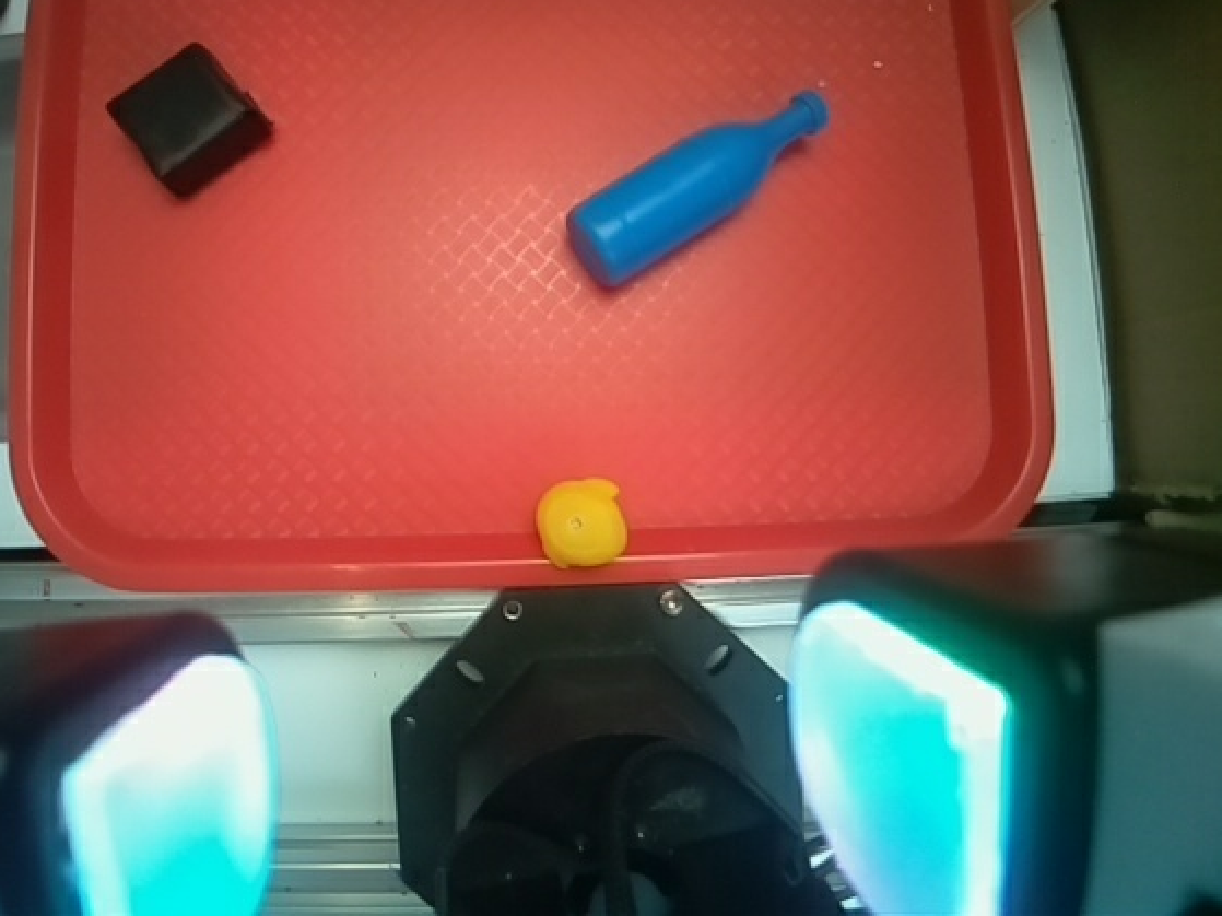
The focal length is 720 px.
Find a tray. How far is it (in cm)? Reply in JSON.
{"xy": [62, 261], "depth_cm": 27.9}
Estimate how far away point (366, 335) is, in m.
0.285
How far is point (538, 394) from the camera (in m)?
0.287
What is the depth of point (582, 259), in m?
0.282
